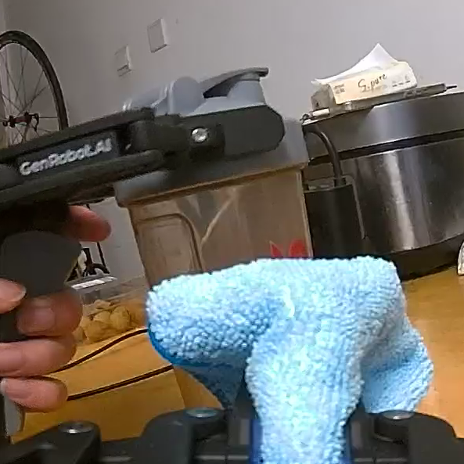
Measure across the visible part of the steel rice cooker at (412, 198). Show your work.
Real size ≈ 20.9 cm
Opposite edges: (388, 96), (429, 271)
Size in pixels = sqrt((429 - 388)^2 + (271 - 96)^2) = 180 px
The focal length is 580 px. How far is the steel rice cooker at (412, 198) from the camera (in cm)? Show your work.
Distance from the camera = focal length * real size / size in pixels = 580 * 20.9 / 180 = 67.3 cm
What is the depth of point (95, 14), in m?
1.98
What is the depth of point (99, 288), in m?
0.72
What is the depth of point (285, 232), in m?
0.27
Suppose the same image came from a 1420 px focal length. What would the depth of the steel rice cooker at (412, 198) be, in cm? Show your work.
Distance from the camera = focal length * real size / size in pixels = 1420 * 20.9 / 180 = 164.9 cm
